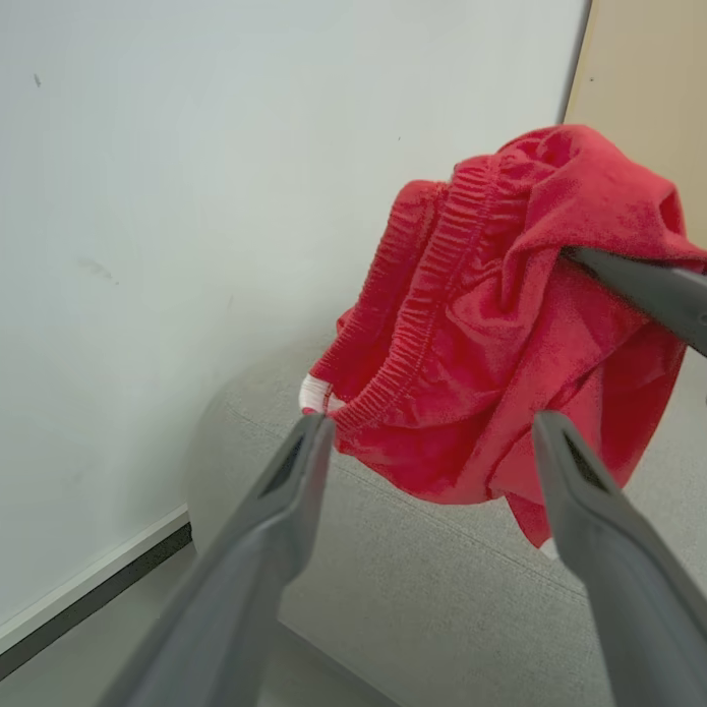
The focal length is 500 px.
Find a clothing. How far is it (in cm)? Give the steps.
Pixel: (485, 339)
Endpoints: (432, 501), (610, 143)
Size in pixels = sqrt((610 - 432)**2 + (501 - 143)**2) = 400 px
True size ~ 15.8 cm
Distance = focal length * true size / size in pixels = 500 * 15.8 / 400 = 19.8 cm
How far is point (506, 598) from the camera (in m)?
0.395
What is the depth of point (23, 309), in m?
0.448
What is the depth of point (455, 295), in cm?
18.9
